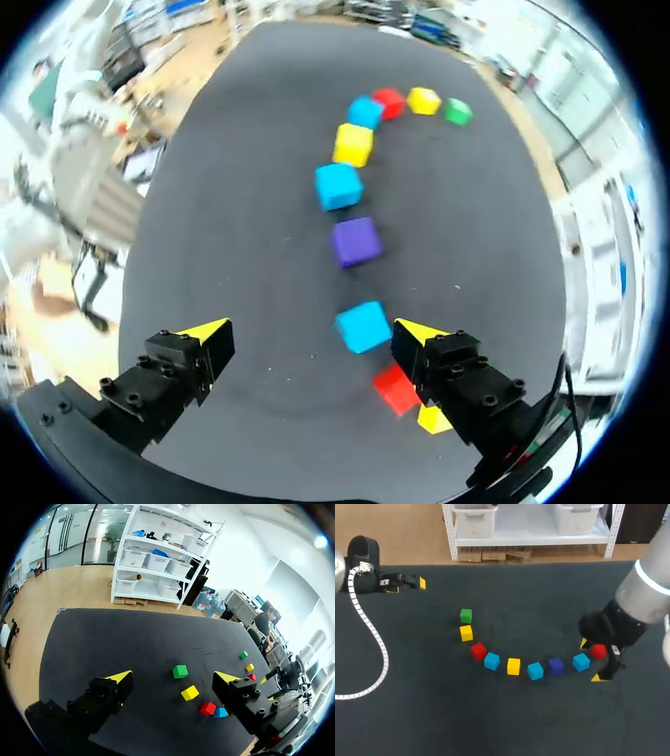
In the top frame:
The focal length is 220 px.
the small light-blue cube near (362,326) width (real) = 3 centimeters
3D distance between the small red cube near (395,390) and the small light-blue cube near (362,326) = 6 centimeters
estimated depth of the small light-blue cube near (362,326) = 15 centimeters
distance camera to the small red cube near (395,390) = 13 centimeters
